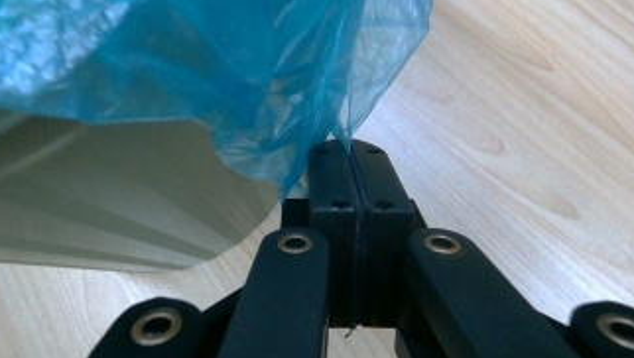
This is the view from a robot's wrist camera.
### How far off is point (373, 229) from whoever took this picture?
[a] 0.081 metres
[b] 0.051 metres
a

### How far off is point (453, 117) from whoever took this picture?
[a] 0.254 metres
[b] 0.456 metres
a

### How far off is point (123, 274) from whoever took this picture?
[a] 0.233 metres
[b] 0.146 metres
a

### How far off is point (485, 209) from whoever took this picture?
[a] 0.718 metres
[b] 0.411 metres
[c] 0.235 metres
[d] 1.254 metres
c

